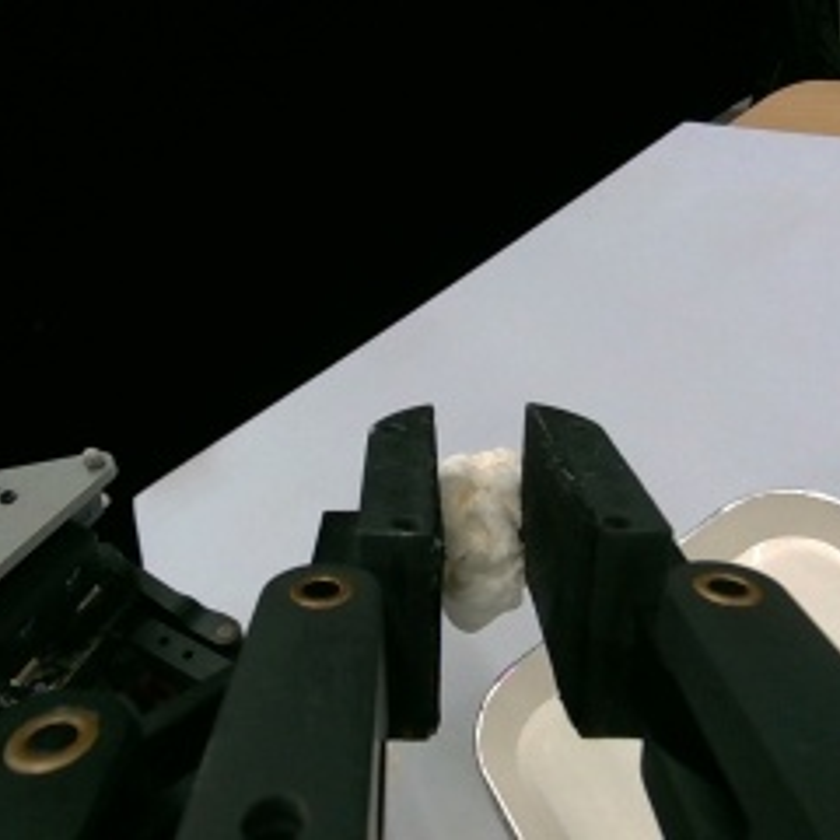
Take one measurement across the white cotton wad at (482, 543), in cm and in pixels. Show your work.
Physical size ≈ 2.2 cm
Opposite edges: (479, 453), (485, 625)
Apparent size = sqrt((485 - 479)^2 + (625 - 453)^2) = 172 px
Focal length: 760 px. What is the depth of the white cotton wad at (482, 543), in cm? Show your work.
Depth = focal length * physical size / apparent size = 760 * 2.2 / 172 = 9.7 cm
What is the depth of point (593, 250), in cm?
50.5
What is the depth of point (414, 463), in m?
0.09
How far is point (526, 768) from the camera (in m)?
0.25
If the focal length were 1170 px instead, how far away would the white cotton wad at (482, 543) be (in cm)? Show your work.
Depth = focal length * physical size / apparent size = 1170 * 2.2 / 172 = 15.0 cm
